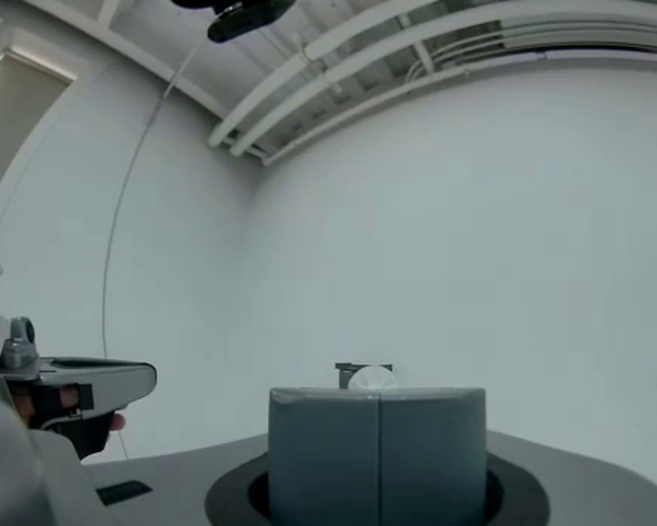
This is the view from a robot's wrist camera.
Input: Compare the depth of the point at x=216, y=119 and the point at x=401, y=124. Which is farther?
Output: point at x=216, y=119
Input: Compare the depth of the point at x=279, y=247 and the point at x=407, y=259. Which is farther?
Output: point at x=279, y=247
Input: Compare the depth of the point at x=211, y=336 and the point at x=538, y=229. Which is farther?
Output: point at x=211, y=336
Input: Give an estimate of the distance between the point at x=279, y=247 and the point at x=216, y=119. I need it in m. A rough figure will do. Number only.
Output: 1.4
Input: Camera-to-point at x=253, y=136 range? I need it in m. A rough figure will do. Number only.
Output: 1.8
